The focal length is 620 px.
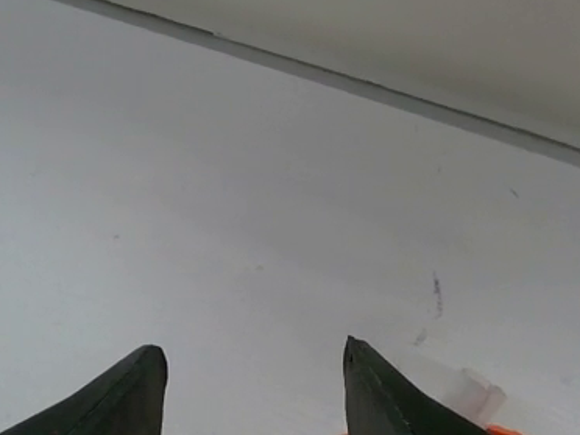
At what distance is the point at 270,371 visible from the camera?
30.7cm

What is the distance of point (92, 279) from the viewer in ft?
1.11

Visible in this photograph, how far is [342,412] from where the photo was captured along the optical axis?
0.29m

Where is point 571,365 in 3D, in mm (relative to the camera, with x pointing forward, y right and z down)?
(307, 142, 75)

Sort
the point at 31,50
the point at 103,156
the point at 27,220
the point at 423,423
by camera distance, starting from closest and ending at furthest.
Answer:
the point at 423,423, the point at 27,220, the point at 103,156, the point at 31,50

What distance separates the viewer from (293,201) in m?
0.37

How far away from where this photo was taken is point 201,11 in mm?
470

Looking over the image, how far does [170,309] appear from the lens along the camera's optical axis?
1.078 feet

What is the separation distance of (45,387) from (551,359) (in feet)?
0.84

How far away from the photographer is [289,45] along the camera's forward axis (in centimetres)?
45.5

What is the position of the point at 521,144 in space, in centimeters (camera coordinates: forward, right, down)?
(39.4, 14.5, -4.5)

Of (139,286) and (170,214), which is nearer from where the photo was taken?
(139,286)

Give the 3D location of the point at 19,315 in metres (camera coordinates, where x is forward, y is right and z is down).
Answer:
(0.327, -0.147, 0.053)

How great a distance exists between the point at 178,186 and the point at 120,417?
0.28 m

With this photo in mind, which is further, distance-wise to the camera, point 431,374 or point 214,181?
point 214,181

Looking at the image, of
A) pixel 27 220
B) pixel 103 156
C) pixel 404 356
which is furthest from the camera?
pixel 103 156

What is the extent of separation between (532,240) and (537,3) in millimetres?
130

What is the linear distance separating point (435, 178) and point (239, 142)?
0.12 metres

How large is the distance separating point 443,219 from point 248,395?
15.3cm

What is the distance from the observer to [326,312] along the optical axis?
32.6 centimetres

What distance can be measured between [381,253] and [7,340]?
0.684 feet

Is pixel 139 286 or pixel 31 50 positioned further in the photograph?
pixel 31 50

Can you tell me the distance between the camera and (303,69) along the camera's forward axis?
43.9cm
